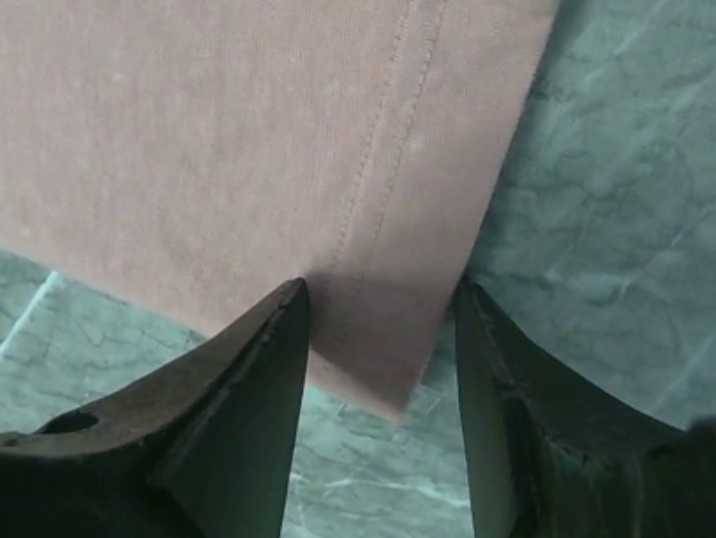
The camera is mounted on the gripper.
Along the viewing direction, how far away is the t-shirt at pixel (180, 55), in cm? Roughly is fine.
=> 14 centimetres
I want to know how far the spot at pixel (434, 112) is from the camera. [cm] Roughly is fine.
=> 13 centimetres
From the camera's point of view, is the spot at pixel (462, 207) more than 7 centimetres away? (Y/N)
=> Y
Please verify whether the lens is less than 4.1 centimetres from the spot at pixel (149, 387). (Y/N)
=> N
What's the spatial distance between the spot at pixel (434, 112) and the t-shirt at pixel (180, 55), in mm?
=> 52 millimetres
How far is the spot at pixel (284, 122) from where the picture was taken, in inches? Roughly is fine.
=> 5 inches
